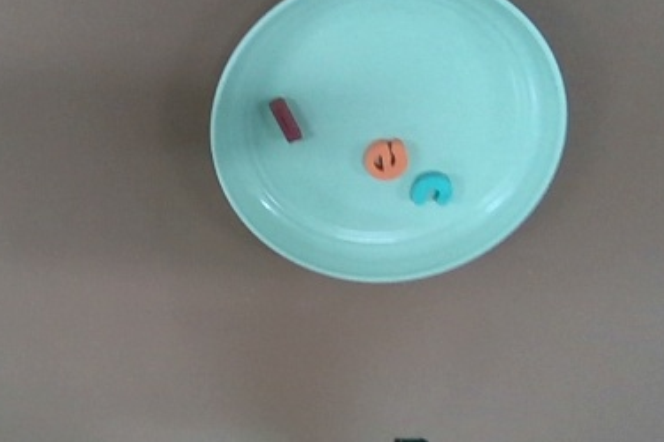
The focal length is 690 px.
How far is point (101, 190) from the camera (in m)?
0.45
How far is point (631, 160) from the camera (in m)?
0.40
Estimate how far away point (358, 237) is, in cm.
43.8
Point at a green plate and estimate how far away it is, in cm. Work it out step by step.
Pixel: (416, 55)
Edges: (213, 122), (565, 122)
Span in the image = 565 - 213 = 352 px
Physical span: about 19.3 cm
Distance from the camera = focal length * physical span / span in the image = 690 * 19.3 / 352 = 37.8 cm
